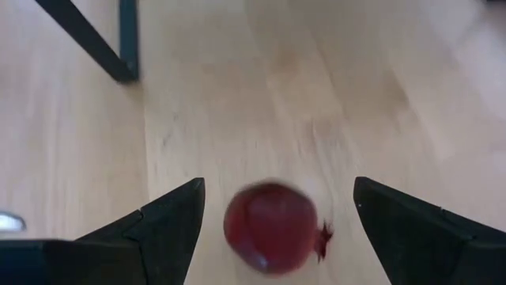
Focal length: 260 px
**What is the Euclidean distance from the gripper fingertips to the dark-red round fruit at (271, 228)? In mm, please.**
21 mm

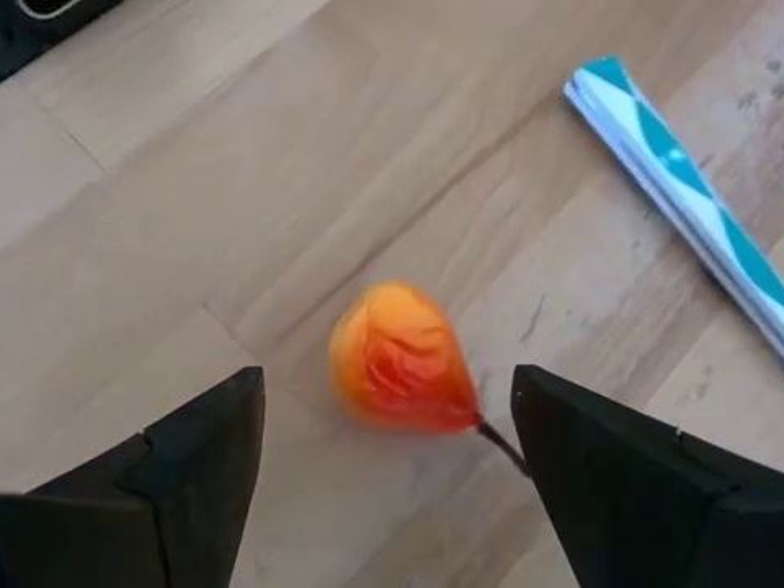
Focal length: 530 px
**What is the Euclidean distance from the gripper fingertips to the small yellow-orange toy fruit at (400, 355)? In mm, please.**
9 mm

